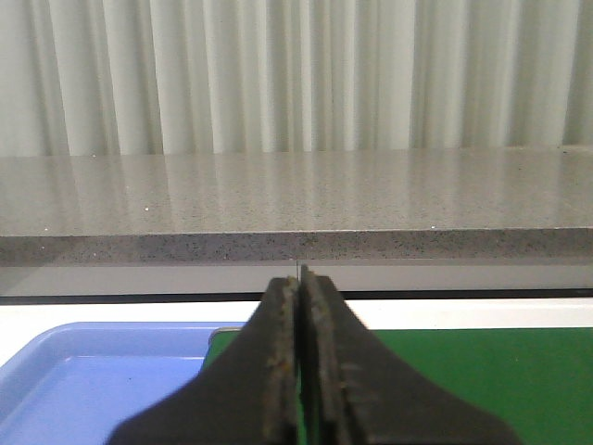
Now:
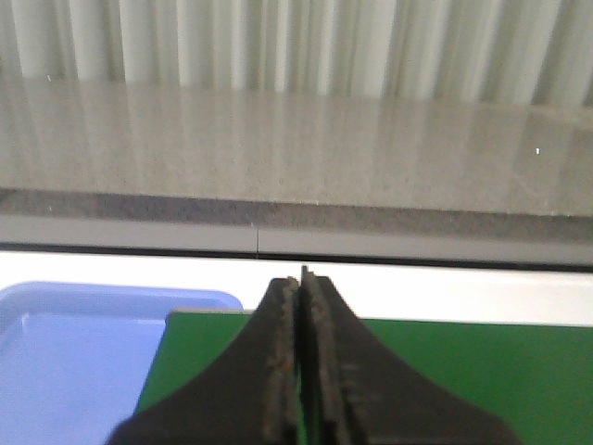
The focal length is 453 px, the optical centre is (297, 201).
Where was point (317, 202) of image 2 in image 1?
[355, 231]
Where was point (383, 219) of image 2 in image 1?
[425, 245]
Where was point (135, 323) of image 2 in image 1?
[177, 359]
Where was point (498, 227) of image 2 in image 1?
[549, 246]
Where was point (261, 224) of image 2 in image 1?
[300, 258]
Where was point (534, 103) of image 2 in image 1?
[565, 144]
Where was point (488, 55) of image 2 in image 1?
[511, 99]
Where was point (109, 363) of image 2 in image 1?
[152, 397]
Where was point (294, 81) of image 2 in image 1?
[322, 139]
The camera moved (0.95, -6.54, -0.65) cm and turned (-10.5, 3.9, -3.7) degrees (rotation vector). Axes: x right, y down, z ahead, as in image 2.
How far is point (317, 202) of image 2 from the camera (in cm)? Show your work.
Match in image 1: (355, 231)
Lens distortion: small
With the camera's turn undone = (355, 231) rotated by (10.5, -3.9, 3.7) degrees = (325, 150)
Parallax in y = 150 - 202 = -52 px
Pixels from centre = 150 - 201 = -51 px
Depth = (focal length × move down - pixels from centre × move ahead) / parallax = (453 × (-6.54) - (-51) × (-0.65)) / (-52) = (-2962.62 - 33.15) / (-52) = -2995.77 / (-52) = 57.6 cm
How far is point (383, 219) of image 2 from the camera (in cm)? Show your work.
Match in image 1: (425, 245)
Lens distortion: small
With the camera's turn undone = (425, 245) rotated by (10.5, -3.9, 3.7) degrees = (392, 169)
Parallax in y = 169 - 219 = -50 px
Pixels from centre = 169 - 201 = -32 px
Depth = (focal length × move down - pixels from centre × move ahead) / parallax = (453 × (-6.54) - (-32) × (-0.65)) / (-50) = (-2962.62 - 20.8) / (-50) = -2983.42 / (-50) = 59.7 cm
